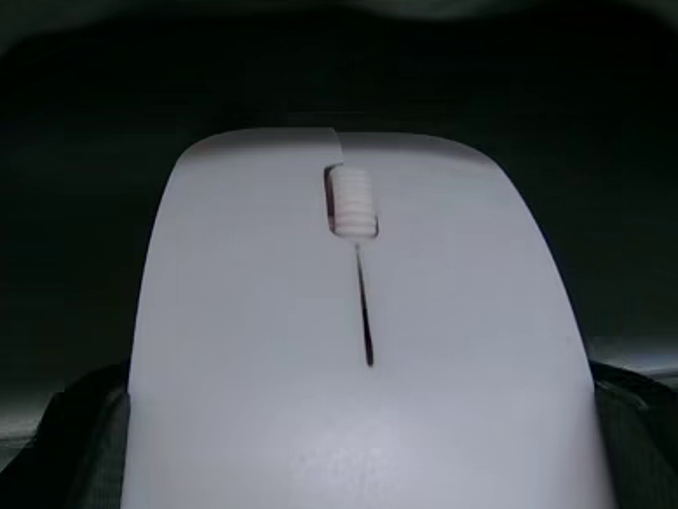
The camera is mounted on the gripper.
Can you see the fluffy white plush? no
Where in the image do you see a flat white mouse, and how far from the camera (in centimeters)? (x=356, y=483), 7.6 cm
